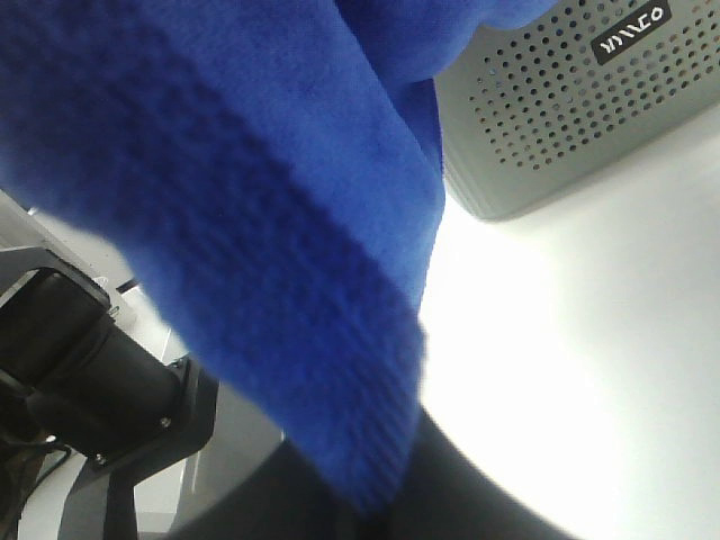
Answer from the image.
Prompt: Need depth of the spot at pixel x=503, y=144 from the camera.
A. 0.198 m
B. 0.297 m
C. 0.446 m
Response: C

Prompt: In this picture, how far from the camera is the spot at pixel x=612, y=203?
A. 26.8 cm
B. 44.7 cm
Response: B

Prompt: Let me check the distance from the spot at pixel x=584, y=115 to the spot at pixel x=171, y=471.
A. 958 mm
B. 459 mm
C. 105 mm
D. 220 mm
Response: B

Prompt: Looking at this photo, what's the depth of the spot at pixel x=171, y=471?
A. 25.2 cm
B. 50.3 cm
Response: B

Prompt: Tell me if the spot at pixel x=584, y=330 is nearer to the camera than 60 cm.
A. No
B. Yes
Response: B

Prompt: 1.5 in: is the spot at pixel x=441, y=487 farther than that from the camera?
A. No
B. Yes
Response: B

